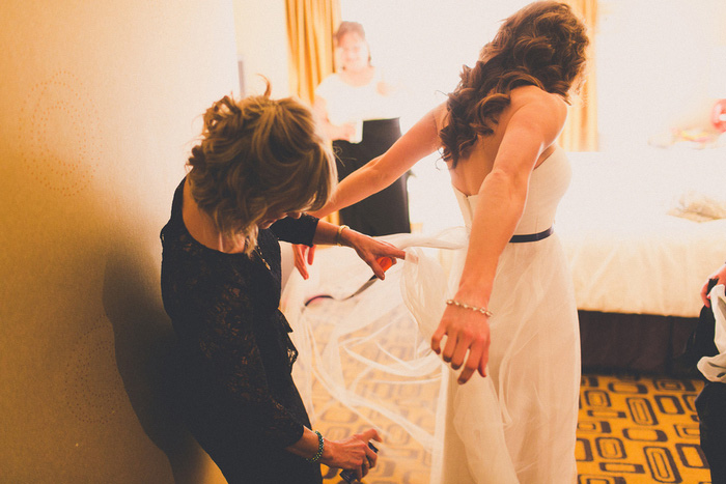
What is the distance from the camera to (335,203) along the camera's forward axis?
1.55m

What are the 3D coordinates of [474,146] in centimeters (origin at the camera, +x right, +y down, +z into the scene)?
(28, -24, 128)

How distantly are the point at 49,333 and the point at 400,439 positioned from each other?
178 cm

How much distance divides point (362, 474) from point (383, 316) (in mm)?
653

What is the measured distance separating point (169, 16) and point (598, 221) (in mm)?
2320

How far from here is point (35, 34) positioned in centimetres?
79

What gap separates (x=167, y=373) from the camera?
1249 millimetres

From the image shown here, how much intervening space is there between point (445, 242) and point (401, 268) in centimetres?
15

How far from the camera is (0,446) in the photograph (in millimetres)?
702

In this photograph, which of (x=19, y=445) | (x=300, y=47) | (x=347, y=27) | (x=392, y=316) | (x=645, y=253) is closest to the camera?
(x=19, y=445)

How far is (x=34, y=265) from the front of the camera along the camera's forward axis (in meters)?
0.79

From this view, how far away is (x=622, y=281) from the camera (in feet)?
8.59

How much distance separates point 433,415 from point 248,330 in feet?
4.44

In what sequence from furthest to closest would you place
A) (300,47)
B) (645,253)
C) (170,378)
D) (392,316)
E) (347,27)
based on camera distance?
(300,47) > (347,27) > (645,253) > (392,316) > (170,378)

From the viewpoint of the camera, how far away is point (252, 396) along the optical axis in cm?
98

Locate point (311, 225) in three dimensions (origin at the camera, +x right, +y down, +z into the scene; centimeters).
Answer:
(-14, -4, 138)

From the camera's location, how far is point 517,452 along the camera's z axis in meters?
1.45

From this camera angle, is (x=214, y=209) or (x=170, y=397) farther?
(x=170, y=397)

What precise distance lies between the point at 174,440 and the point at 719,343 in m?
1.48

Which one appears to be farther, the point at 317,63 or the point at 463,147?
the point at 317,63

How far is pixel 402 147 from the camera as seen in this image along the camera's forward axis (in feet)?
4.91

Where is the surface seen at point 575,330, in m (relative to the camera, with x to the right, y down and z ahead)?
(0.60, 0.25, 1.47)

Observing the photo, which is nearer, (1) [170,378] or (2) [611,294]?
(1) [170,378]
